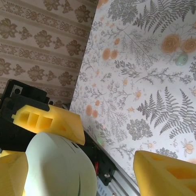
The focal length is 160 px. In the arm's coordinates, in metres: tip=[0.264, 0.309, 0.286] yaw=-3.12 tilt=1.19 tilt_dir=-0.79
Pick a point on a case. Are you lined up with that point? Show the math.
Case: pixel (57, 167)
Spot straight below the gripper: (80, 158)
Offset right in the picture ≈ -0.007 m
Offset up in the picture ≈ -0.005 m
Picture right, in the arm's axes = (cos(yaw), sin(yaw)) = (cos(-3.12), sin(-3.12)) = (-1.000, -0.022)
Picture up, in the arm's axes = (-sin(yaw), cos(yaw)) = (0.022, -1.000)
Move = offset right * picture right + offset up * picture up = -0.007 * (-1.000, -0.022) + (-0.005) * (0.022, -1.000) = (0.007, 0.005) m
Target = tip + move = (0.264, 0.309) + (0.007, 0.005) = (0.271, 0.314) m
Distance to move = sqrt(0.007^2 + 0.005^2) = 0.009 m
Lined up (within 0.02 m)? 0.009 < 0.02, so yes
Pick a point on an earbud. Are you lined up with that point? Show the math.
Earbud: pixel (181, 60)
Spot straight below the gripper: (80, 158)
Offset right in the picture ≈ -0.051 m (as if seen from straight overhead; perspective puts the point's pixel right of the landing spot)
Offset up in the picture ≈ 0.167 m
Picture right, in the arm's axes = (cos(yaw), sin(yaw)) = (cos(-3.12), sin(-3.12)) = (-1.000, -0.022)
Picture up, in the arm's axes = (-sin(yaw), cos(yaw)) = (0.022, -1.000)
Move = offset right * picture right + offset up * picture up = -0.051 * (-1.000, -0.022) + 0.167 * (0.022, -1.000) = (0.055, -0.166) m
Target = tip + move = (0.264, 0.309) + (0.055, -0.166) = (0.319, 0.143) m
Distance to move = sqrt(0.055^2 + (-0.166)^2) = 0.175 m
Lined up (within 0.02 m)? 0.175 >= 0.02, so no
